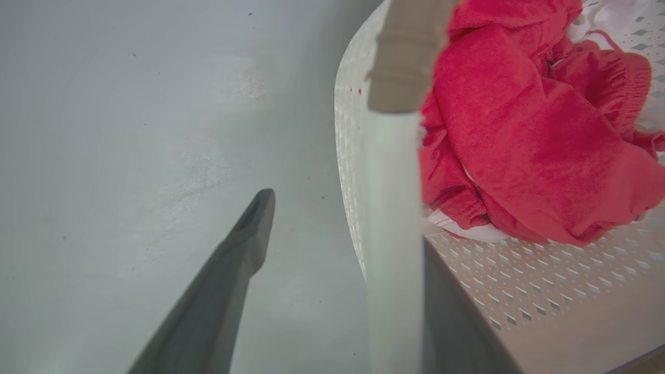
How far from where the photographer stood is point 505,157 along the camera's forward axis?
0.191m

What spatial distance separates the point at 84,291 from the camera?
251 mm

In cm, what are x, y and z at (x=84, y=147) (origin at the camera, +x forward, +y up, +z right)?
(21.3, 2.9, -21.5)

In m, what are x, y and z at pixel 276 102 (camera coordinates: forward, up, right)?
(0.215, 0.066, -0.046)

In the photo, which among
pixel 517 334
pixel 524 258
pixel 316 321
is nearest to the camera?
pixel 517 334

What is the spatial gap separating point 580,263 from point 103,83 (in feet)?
1.398

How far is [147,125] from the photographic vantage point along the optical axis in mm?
213

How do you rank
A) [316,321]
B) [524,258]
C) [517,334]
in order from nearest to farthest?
[517,334] → [524,258] → [316,321]

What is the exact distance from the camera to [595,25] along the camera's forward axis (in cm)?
19.4

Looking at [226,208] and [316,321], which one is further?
[316,321]

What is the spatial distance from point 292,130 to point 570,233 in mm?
238

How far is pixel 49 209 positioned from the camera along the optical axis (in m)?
0.226

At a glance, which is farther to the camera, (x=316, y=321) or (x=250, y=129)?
(x=316, y=321)

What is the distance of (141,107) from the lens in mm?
208

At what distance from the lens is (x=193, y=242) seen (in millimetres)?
247

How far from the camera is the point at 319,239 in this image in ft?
0.874

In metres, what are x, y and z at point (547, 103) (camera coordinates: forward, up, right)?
(0.180, 0.056, 0.159)

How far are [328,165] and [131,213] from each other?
0.188 m

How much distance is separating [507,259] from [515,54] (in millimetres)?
168

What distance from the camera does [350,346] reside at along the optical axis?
0.332 m

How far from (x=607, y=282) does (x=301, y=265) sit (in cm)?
26.8

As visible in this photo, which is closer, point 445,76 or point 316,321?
point 445,76

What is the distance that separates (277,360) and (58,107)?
355mm
